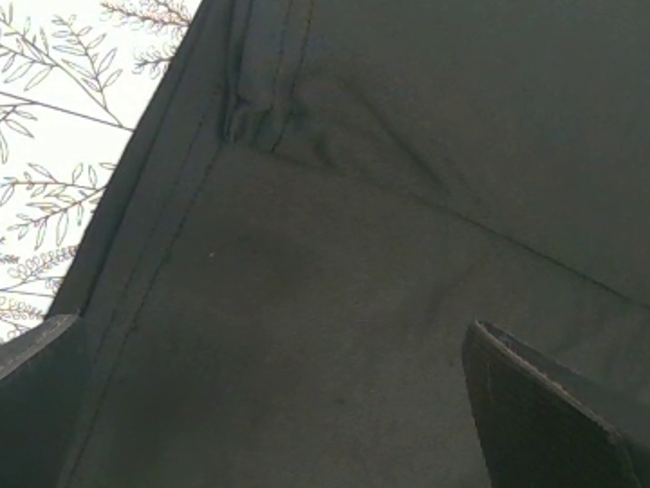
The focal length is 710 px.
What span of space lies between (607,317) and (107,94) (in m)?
0.18

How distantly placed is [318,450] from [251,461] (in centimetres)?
2.2

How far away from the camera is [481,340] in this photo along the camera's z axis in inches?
5.57

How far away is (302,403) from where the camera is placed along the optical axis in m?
0.23

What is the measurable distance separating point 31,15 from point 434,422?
176 mm

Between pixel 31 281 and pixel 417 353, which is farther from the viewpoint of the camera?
pixel 417 353

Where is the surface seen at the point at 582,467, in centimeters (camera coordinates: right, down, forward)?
(3.4, 2.9, 9.4)

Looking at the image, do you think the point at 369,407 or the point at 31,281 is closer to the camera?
the point at 31,281

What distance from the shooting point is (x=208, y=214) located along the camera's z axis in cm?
20.8

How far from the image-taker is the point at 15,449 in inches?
4.30

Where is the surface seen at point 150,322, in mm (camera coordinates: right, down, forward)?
(-53, 24, 211)

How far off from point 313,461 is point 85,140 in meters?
0.12

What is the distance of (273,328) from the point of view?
0.22m

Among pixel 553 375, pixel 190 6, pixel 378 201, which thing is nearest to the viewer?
pixel 553 375

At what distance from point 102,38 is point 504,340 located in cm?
13.5

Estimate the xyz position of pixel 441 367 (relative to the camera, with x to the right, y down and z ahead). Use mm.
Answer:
(38, 41, 235)

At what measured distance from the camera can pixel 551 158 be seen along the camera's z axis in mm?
227

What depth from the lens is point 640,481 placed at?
80 mm

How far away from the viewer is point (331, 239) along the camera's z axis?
0.22m

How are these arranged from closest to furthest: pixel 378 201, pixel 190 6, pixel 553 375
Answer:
pixel 553 375 < pixel 190 6 < pixel 378 201

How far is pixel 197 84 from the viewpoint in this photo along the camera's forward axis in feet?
0.66

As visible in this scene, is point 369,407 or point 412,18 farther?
point 369,407

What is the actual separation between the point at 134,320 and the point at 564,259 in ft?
0.45
